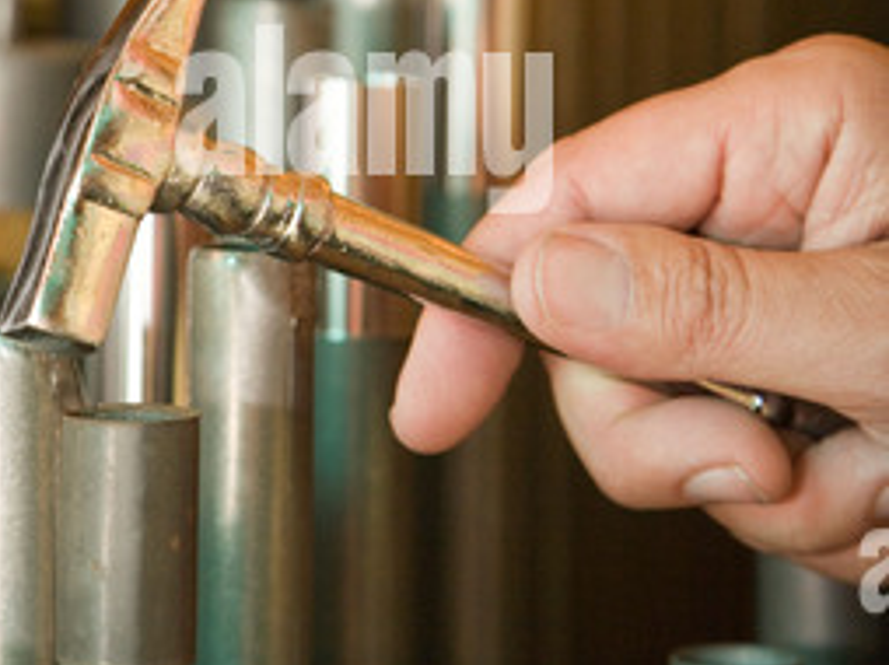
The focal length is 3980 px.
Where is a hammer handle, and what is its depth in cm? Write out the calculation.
Location: (383, 250)
Endpoints: (173, 173), (831, 432)
Span in the image = sqrt((831 - 173)^2 + (432 - 173)^2) = 707 px
Physical span: about 9.8 cm
Distance = focal length * physical span / span in the image = 3980 * 9.8 / 707 = 55.2 cm
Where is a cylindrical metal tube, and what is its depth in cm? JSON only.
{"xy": [365, 540], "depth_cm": 63.2}
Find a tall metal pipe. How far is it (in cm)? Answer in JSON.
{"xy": [509, 439], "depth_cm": 68.1}
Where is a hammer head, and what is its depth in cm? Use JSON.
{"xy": [110, 155], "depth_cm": 53.0}
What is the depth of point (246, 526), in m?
0.572
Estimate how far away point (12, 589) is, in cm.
54.6
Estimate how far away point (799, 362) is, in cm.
59.0
